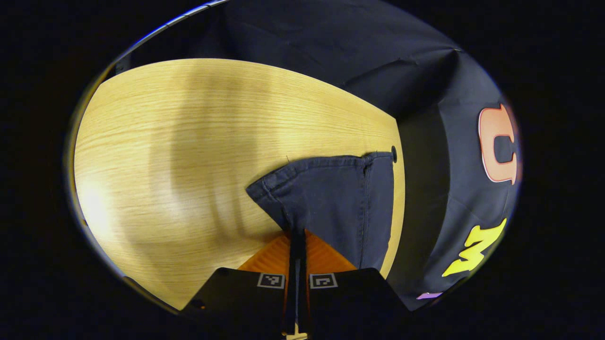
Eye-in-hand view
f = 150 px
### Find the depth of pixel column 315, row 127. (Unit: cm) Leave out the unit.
18

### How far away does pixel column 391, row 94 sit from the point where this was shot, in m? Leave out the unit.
0.45

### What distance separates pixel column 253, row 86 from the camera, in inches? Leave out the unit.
5

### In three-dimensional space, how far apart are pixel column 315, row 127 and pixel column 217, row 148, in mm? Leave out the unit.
123

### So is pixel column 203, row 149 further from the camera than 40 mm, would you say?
yes

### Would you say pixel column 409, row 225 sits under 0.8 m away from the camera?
yes

